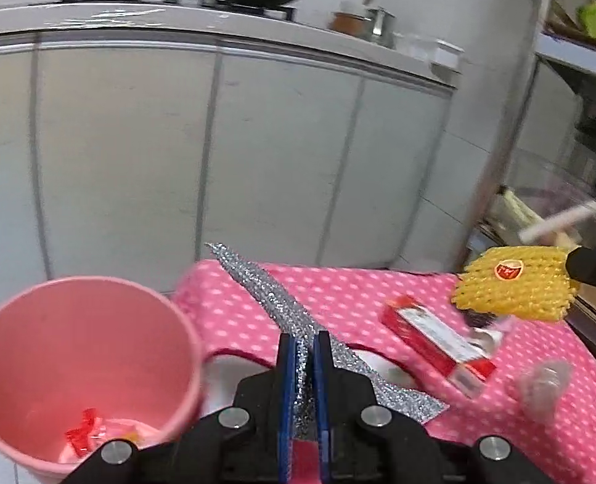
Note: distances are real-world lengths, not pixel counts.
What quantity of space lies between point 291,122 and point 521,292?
2.612 feet

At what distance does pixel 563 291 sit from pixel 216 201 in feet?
2.743

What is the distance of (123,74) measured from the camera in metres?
0.655

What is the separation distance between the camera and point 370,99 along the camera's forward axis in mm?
974

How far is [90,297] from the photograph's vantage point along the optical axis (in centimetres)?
35.7

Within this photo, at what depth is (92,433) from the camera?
1.275ft

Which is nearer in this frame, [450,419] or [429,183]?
[450,419]

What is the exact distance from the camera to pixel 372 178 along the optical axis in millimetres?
1131

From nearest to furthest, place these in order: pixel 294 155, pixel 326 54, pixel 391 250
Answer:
pixel 326 54, pixel 294 155, pixel 391 250

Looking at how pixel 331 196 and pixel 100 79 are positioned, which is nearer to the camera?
pixel 100 79

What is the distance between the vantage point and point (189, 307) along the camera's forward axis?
0.403 m

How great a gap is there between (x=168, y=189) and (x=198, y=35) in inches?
14.02

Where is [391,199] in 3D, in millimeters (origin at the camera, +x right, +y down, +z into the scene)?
(306, -141, 1220)

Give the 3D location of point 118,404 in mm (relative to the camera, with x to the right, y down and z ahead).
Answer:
(-234, 209, 419)

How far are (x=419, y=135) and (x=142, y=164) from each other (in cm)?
82.6

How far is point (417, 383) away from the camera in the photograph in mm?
335

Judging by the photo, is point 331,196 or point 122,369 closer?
point 122,369

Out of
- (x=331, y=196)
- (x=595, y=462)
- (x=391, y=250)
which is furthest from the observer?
(x=391, y=250)

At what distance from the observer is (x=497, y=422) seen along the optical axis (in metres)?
0.301

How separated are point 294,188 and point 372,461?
96.4 centimetres

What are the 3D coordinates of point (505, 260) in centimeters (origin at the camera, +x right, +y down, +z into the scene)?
(13.1, 1.1, 21.5)

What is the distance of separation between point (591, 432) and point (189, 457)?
44.3 centimetres

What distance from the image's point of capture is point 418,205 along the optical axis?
130.4cm
